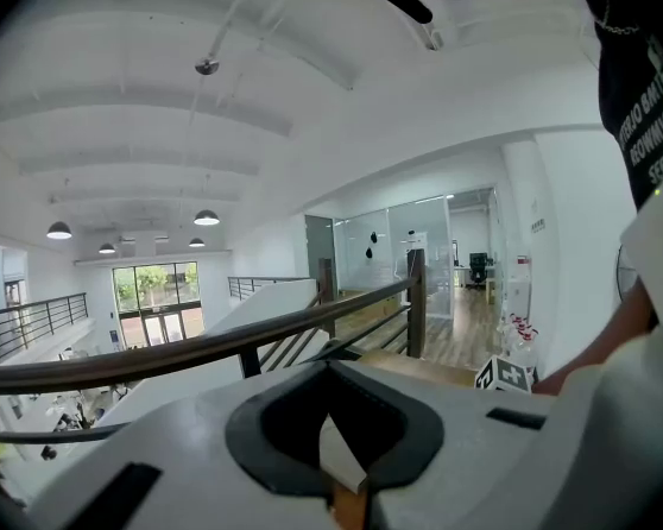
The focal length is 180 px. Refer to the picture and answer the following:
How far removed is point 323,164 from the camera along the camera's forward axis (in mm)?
2555

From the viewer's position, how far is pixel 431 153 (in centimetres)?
155.7

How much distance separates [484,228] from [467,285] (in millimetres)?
2207

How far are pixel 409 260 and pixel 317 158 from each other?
2113 mm

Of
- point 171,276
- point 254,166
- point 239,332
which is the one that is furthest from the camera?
point 171,276

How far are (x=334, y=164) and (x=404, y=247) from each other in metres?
2.42

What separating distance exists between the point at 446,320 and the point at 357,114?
12.789ft

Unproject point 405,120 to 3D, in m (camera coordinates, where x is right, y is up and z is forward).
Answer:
(0.837, 1.627, 1.643)

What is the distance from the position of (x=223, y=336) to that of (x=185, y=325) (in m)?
7.76

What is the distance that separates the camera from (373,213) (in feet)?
14.36

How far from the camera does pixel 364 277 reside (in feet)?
15.31

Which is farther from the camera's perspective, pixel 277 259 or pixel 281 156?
pixel 277 259

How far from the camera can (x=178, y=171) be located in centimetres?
321.1

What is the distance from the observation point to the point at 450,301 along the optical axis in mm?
3232

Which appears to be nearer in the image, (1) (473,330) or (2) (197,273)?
(1) (473,330)

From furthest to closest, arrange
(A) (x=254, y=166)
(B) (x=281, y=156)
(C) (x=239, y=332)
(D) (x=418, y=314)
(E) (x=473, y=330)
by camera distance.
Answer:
(A) (x=254, y=166) > (B) (x=281, y=156) > (E) (x=473, y=330) > (D) (x=418, y=314) > (C) (x=239, y=332)

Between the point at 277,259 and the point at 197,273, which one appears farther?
the point at 197,273

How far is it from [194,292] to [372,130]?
7409mm

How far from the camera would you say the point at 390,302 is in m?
3.85

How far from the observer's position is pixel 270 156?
3.67 meters

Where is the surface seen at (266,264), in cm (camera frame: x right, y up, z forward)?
(-168.5, 2.5, 450.1)

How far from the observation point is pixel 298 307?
2.54m

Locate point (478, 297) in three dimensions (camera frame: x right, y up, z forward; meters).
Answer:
(4.470, -0.943, 4.555)
